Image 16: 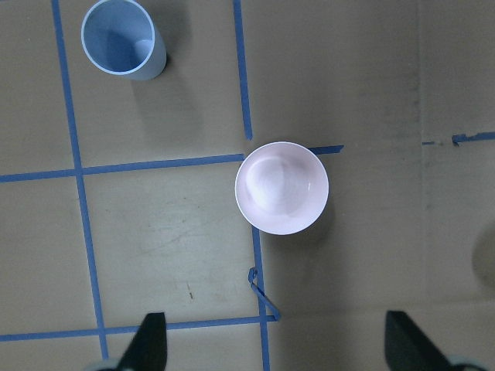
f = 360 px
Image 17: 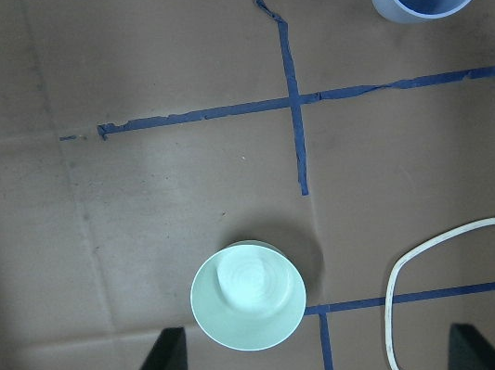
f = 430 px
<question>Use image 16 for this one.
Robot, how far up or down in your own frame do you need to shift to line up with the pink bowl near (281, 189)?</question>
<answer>up 19mm</answer>
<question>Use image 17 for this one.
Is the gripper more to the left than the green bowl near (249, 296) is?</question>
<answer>no</answer>
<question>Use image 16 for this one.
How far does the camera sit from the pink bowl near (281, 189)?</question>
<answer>~498mm</answer>
